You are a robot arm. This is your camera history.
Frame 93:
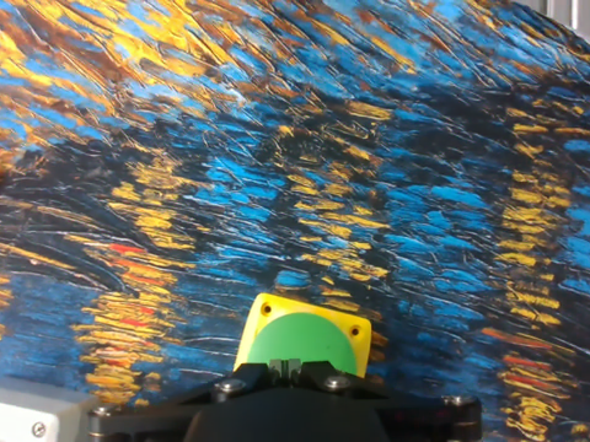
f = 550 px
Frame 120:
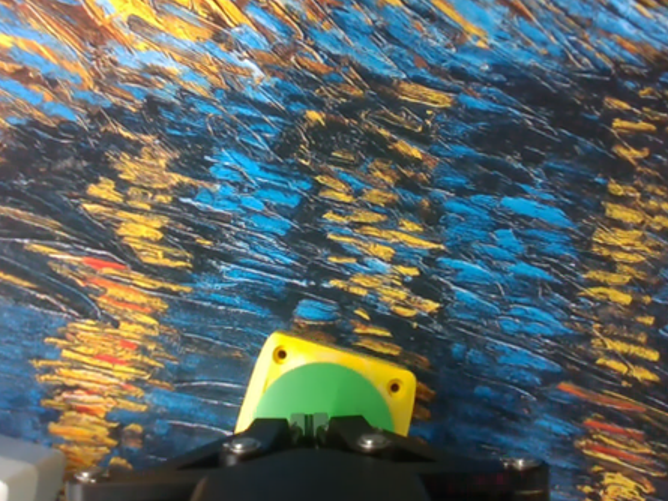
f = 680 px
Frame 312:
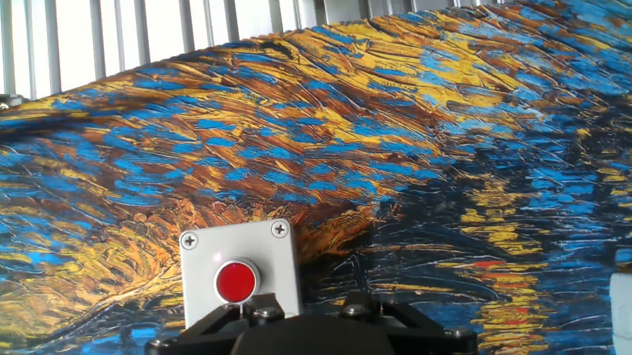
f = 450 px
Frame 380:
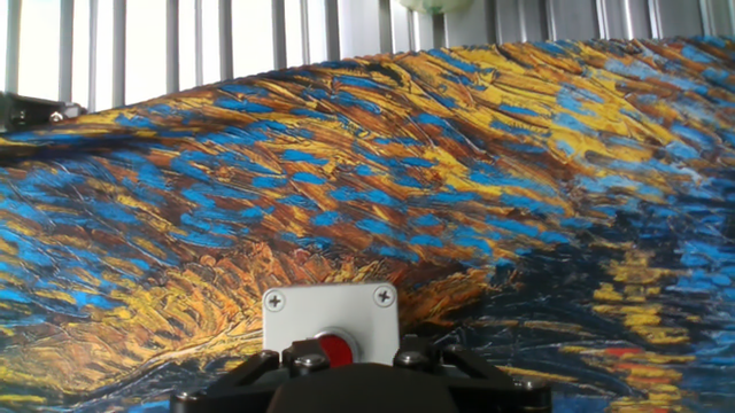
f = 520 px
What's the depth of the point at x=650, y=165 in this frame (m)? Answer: 0.37 metres
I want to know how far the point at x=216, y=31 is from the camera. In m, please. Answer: 0.39 metres
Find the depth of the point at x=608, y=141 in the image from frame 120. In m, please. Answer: 0.38 metres
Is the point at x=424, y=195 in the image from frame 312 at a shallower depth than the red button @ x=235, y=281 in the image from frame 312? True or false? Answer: false
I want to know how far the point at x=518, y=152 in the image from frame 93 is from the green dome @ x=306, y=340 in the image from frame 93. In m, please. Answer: 0.22 metres
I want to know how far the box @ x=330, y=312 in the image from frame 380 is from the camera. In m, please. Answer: 0.28 metres
